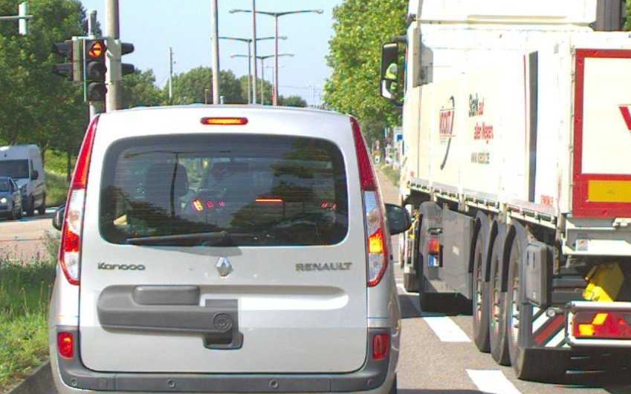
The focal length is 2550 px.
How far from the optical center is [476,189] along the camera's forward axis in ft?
72.1

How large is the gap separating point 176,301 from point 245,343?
392 mm

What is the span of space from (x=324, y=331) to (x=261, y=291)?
36cm

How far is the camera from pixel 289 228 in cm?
1231

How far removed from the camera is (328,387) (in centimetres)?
1222

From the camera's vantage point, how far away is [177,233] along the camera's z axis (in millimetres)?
12339

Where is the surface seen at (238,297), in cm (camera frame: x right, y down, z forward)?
(-37, 48, 1230)

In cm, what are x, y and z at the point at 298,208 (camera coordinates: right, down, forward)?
(-8, 5, 1230)

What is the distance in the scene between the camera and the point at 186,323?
12296mm

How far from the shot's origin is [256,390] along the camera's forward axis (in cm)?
1218

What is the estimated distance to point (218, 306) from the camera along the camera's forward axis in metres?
12.3

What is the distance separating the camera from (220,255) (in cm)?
1226

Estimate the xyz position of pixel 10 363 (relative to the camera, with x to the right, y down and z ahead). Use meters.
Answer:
(-1.83, 0.99, 15.27)

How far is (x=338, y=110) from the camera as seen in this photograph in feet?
41.9
